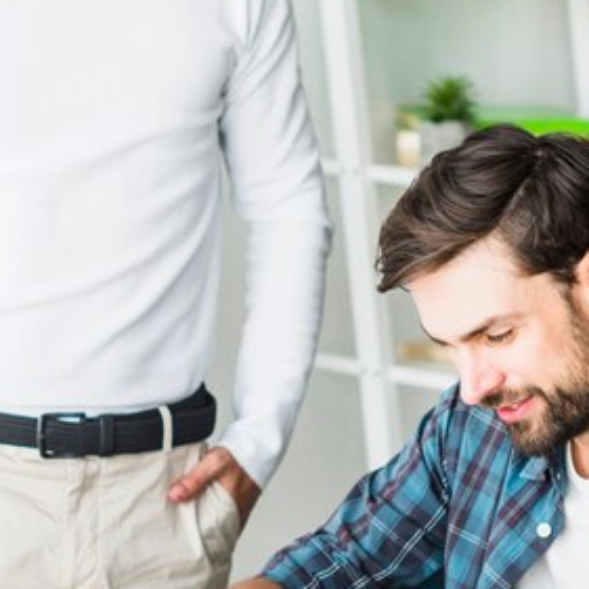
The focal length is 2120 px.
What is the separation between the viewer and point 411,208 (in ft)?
6.76

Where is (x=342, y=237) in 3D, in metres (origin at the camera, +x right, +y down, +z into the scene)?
(0.09, -0.10, 3.77)

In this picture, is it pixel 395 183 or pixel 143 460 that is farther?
pixel 395 183

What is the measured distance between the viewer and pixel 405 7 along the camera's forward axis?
3918 millimetres

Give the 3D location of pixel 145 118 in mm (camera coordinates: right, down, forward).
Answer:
(-181, -214, 2567)

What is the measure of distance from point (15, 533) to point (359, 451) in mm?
1425

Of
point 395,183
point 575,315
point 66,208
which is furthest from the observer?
point 395,183

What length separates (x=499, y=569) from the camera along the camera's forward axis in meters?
2.16

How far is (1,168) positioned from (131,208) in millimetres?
164

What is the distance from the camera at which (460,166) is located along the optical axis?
6.79ft

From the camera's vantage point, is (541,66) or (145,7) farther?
(541,66)

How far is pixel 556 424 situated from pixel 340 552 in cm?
36

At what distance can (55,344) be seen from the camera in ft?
8.39

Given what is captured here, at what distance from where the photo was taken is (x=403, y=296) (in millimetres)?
3952

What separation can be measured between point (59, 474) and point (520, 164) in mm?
776

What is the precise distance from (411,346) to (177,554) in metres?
1.20

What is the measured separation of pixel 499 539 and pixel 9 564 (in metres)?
0.68

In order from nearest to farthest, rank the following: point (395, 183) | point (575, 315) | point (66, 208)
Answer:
1. point (575, 315)
2. point (66, 208)
3. point (395, 183)

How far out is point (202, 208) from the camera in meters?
2.63

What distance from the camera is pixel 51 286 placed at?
2.55 metres

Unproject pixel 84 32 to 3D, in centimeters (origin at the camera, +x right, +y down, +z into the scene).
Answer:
(-25, -32, 256)

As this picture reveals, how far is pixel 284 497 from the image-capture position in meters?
3.78

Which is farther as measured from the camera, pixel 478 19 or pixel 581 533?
pixel 478 19
